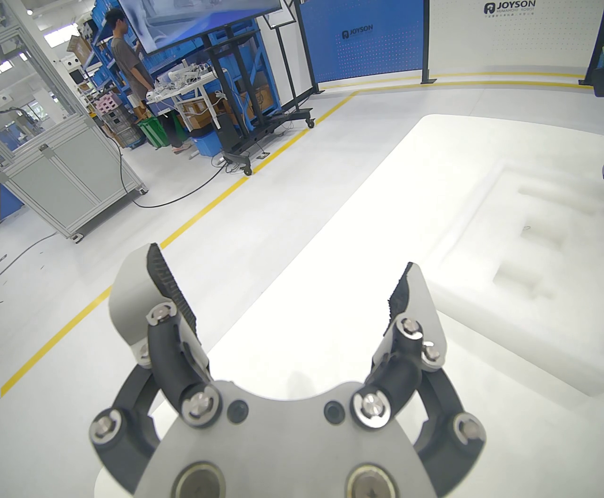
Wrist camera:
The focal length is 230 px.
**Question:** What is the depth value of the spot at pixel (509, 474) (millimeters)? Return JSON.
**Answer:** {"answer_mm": 162}

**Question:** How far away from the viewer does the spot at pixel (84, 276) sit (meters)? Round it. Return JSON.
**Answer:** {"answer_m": 1.75}

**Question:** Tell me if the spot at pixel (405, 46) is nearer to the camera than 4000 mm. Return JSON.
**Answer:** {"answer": true}

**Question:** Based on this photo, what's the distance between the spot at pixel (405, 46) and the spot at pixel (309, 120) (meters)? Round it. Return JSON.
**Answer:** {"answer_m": 1.31}

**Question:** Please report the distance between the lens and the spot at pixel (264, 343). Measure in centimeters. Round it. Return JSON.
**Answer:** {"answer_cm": 30}

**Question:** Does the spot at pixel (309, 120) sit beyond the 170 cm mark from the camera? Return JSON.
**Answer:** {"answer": true}

